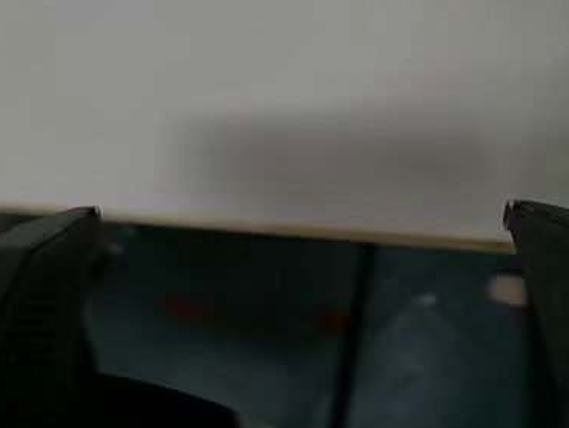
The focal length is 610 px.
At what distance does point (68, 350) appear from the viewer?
3.33 inches

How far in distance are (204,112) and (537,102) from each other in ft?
0.225

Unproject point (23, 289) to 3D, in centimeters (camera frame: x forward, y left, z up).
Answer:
(6.9, 3.0, -0.9)

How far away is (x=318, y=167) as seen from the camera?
0.432 ft

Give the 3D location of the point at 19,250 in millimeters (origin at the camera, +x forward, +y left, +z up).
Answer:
(74, 33, -5)

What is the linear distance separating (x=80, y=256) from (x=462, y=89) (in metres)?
0.077

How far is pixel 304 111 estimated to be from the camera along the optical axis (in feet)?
0.422

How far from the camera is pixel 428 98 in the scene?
4.74 inches

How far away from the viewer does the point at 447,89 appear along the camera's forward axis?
11.9 cm

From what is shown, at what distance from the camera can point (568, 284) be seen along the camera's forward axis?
3.45 inches

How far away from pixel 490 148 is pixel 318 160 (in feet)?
0.113

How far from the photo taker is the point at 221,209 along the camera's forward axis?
14.2 centimetres

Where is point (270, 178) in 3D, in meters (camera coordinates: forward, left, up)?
(0.136, 0.003, 0.008)

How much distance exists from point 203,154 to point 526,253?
0.236 feet

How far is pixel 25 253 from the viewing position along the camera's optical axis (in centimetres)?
7.3

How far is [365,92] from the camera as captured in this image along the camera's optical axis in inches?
4.87

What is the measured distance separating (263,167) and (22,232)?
62 mm
